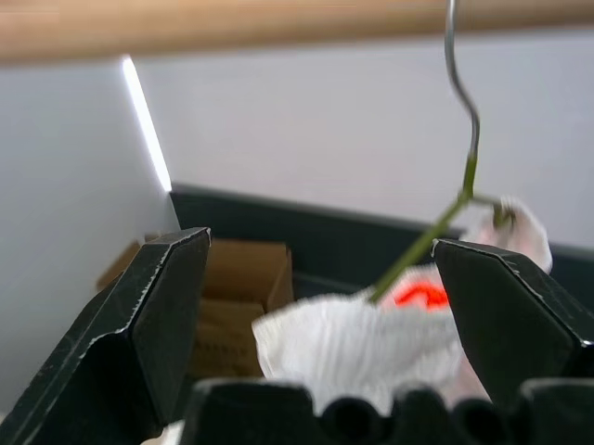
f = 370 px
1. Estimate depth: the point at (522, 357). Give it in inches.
2.7
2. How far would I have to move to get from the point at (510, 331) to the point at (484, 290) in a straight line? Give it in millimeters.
11
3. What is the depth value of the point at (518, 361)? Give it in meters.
0.070
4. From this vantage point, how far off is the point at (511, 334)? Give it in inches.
2.8
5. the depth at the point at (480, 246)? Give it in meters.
0.090
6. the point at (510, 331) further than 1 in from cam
yes
